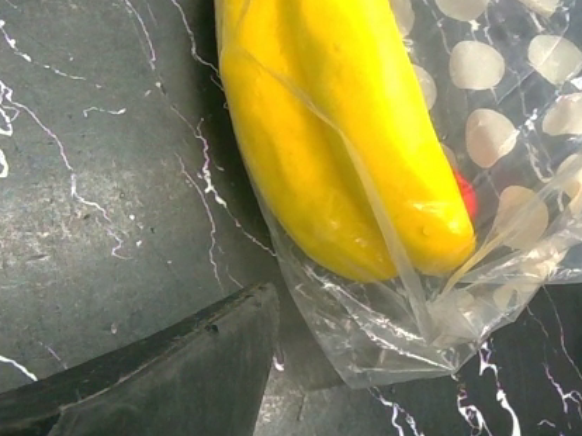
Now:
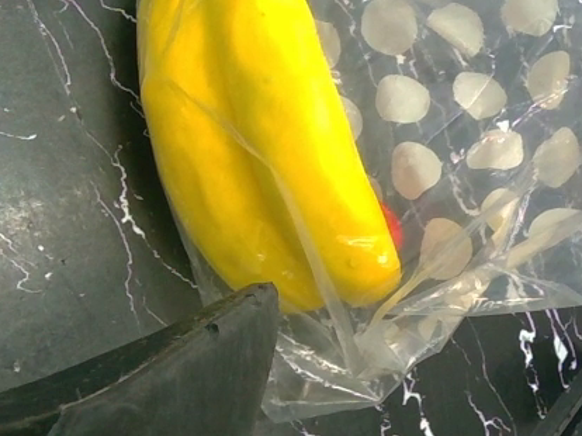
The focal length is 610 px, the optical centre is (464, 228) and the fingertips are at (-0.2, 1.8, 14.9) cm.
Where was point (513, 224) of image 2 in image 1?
out of view
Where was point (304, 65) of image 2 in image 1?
[371, 29]
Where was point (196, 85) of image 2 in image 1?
[269, 54]
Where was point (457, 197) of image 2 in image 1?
[533, 166]
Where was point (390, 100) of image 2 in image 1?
[463, 67]
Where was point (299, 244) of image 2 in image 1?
[371, 211]
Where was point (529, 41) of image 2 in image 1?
out of view
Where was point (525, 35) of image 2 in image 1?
out of view
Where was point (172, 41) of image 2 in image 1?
[246, 12]
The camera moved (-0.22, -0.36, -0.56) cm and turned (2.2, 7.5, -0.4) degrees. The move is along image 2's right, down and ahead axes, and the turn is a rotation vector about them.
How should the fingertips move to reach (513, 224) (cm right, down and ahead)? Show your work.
In image 1: out of view, so can't triangulate
Depth: about 21.8 cm
Right of the camera = (x - centre x) * depth / focal length = (513 - 464) * 21.8 / 610 = 1.8 cm
Down from the camera = (y - centre y) * depth / focal length = (224 - 228) * 21.8 / 610 = -0.1 cm
Offset = (right, down, depth) - fingertips = (1.8, -0.1, 21.8) - (-0.2, 1.8, 14.9) = (2.0, -1.9, 6.9) cm
If I closed now, would that point be between the fingertips? no
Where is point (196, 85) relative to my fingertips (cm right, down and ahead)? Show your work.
In image 1: (269, 54)
Lens distortion: small, but the point shifts too little to triangulate reliably
Depth: about 19.9 cm
Right of the camera = (x - centre x) * depth / focal length = (196 - 464) * 19.9 / 610 = -8.7 cm
Down from the camera = (y - centre y) * depth / focal length = (85 - 228) * 19.9 / 610 = -4.7 cm
Offset = (right, down, depth) - fingertips = (-8.7, -4.7, 19.9) - (-0.2, 1.8, 14.9) = (-8.5, -6.5, 5.0) cm
If I closed now, would that point be between the fingertips? no
